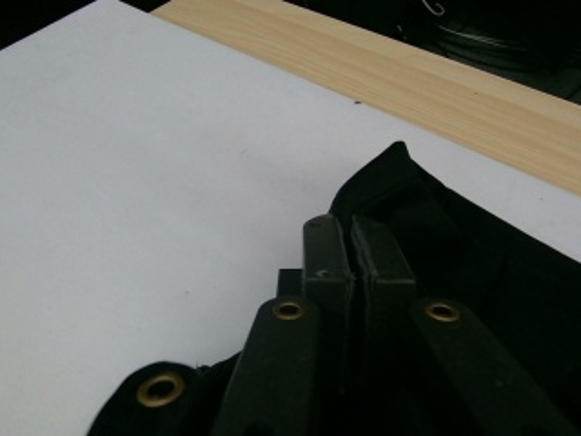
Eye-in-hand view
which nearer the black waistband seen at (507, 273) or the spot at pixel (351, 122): the black waistband seen at (507, 273)
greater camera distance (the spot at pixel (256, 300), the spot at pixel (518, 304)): the spot at pixel (256, 300)
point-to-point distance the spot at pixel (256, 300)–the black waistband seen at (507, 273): 8.8 centimetres
